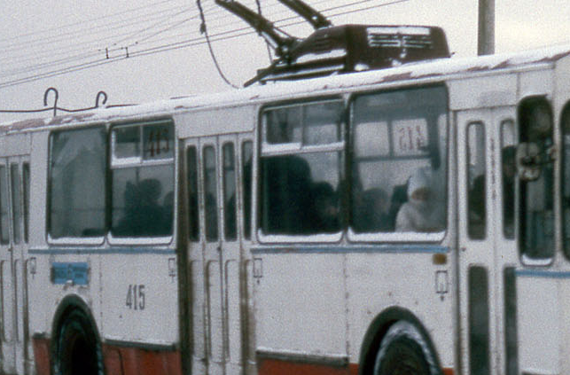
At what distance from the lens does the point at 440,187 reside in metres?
11.5

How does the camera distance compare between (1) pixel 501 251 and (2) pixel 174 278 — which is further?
(2) pixel 174 278

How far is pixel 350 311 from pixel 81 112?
16.4ft

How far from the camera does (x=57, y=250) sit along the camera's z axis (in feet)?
55.3

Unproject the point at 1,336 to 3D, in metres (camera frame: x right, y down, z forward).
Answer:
(-2.72, 1.43, 18.12)

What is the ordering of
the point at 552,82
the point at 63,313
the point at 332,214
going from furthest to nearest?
1. the point at 63,313
2. the point at 332,214
3. the point at 552,82

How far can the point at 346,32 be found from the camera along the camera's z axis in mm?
14198

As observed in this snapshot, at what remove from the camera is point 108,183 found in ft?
52.1

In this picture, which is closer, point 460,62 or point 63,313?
point 460,62

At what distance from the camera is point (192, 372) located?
47.8 feet

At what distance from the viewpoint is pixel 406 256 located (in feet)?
38.7

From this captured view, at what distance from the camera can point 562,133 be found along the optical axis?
10.4 m

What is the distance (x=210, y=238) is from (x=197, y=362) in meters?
0.99

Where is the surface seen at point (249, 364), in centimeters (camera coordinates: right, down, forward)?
(-26, 130, 1374)

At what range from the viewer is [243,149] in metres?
13.8

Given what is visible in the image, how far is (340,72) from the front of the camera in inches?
553

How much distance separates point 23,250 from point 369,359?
609 centimetres

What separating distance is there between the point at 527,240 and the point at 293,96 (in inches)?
119

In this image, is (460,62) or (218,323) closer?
(460,62)

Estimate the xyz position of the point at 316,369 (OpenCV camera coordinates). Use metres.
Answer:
(0.22, 1.24, 12.79)

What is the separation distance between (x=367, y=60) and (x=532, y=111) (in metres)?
3.71

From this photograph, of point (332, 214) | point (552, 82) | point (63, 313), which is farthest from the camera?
point (63, 313)

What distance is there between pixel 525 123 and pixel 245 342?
3.86 m
